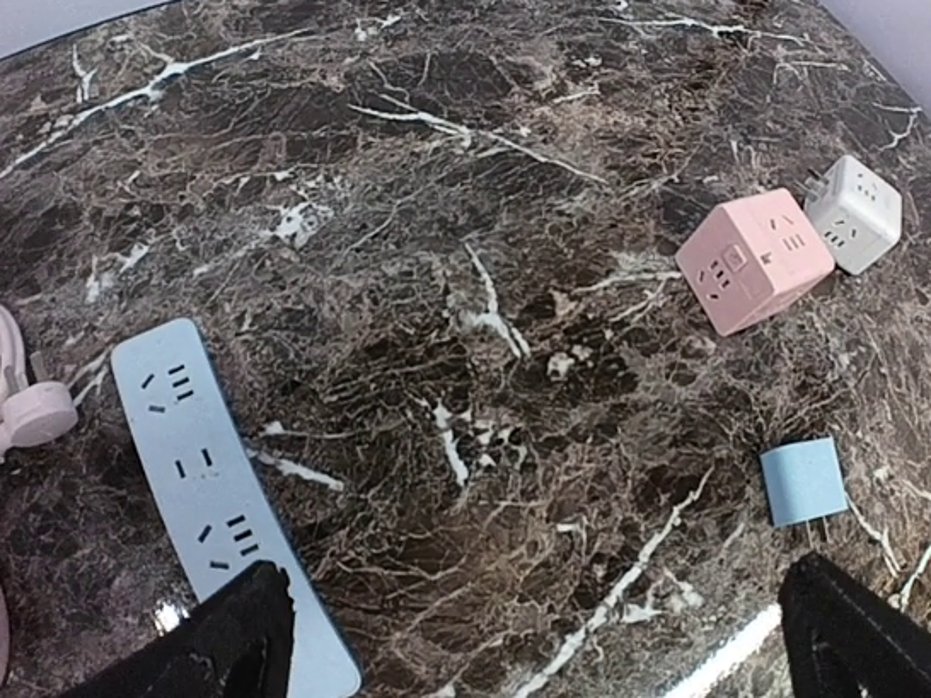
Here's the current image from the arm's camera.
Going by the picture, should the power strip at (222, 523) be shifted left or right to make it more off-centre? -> left
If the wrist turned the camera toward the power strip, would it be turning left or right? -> left
